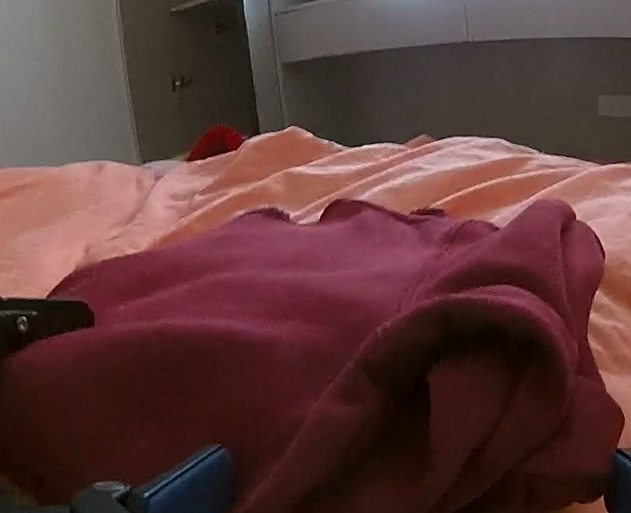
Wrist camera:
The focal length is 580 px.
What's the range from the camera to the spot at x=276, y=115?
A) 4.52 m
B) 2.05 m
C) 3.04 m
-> B) 2.05 m
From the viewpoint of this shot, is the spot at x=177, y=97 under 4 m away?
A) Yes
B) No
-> A) Yes
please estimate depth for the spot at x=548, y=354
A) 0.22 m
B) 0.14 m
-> B) 0.14 m
